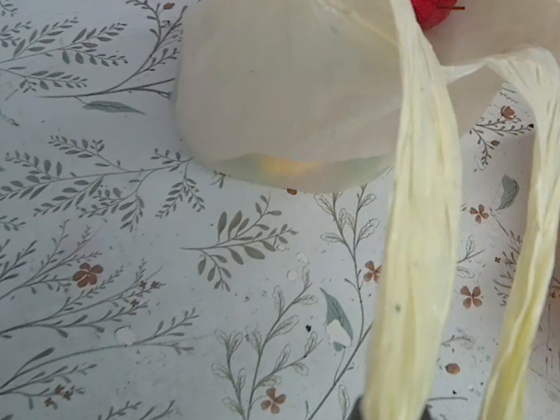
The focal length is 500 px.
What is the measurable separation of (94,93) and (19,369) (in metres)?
0.17

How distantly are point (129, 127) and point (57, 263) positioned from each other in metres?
0.09

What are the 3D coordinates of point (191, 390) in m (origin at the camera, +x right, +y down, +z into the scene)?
(-0.042, 0.086, 0.299)

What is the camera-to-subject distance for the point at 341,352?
298 mm

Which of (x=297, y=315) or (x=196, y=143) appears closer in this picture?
(x=297, y=315)

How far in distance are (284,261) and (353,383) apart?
77mm

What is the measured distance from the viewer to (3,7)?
16.16 inches

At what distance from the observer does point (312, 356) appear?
29.8 centimetres

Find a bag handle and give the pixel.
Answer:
(417, 232)

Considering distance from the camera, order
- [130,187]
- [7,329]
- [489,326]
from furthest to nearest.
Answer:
[130,187] > [7,329] > [489,326]

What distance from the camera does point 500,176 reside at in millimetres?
327

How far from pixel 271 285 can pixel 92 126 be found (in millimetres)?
158

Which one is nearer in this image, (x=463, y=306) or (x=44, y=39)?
(x=463, y=306)

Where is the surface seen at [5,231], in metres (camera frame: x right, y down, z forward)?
(-0.152, 0.008, 0.341)

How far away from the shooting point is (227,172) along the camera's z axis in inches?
13.34

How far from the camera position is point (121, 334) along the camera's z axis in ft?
1.02

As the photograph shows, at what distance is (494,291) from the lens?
30.0 centimetres

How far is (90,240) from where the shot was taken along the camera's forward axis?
335 millimetres
